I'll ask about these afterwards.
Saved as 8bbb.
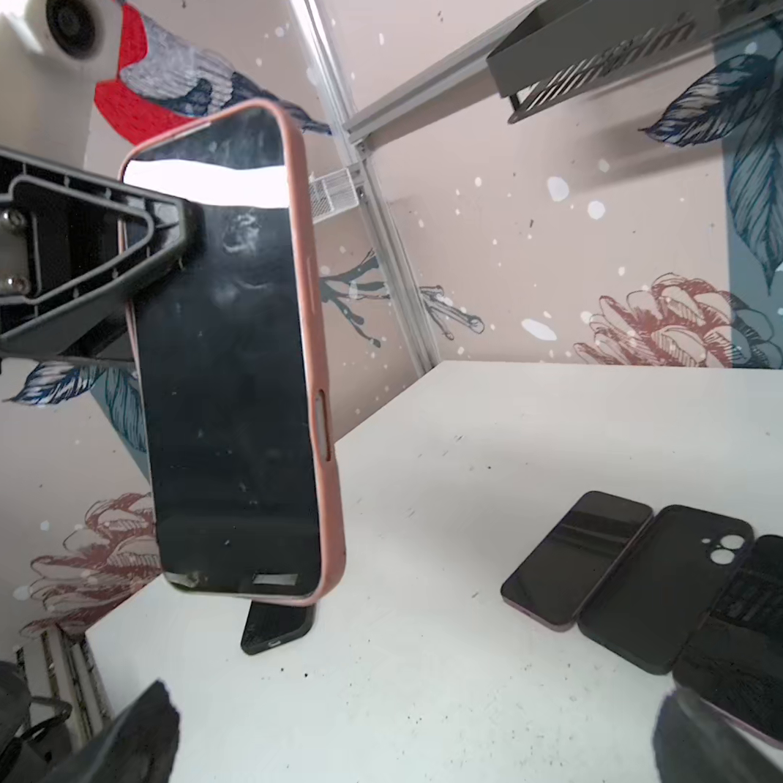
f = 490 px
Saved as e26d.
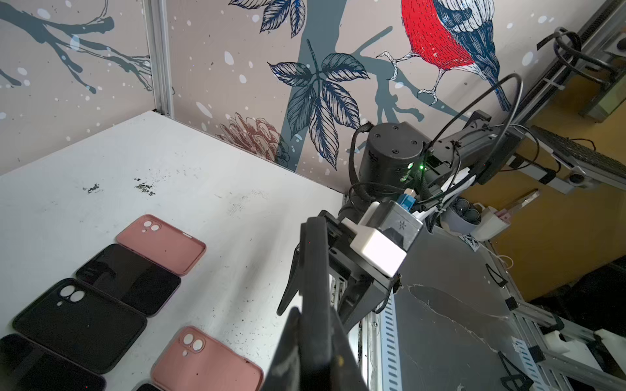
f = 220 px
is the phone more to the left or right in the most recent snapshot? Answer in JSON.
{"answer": "left"}
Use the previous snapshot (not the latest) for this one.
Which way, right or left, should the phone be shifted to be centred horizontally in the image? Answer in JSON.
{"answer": "left"}
